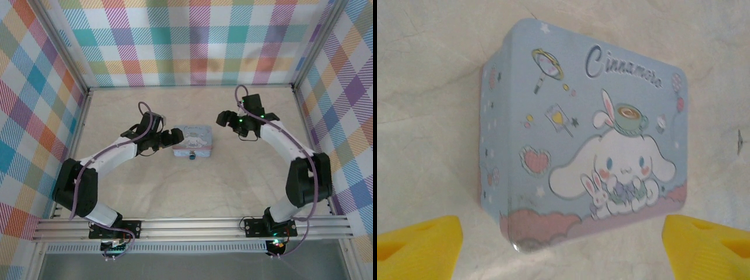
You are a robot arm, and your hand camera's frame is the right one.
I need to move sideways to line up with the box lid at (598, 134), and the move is 2.5 cm to the right.
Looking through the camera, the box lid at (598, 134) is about 15.1 cm away.
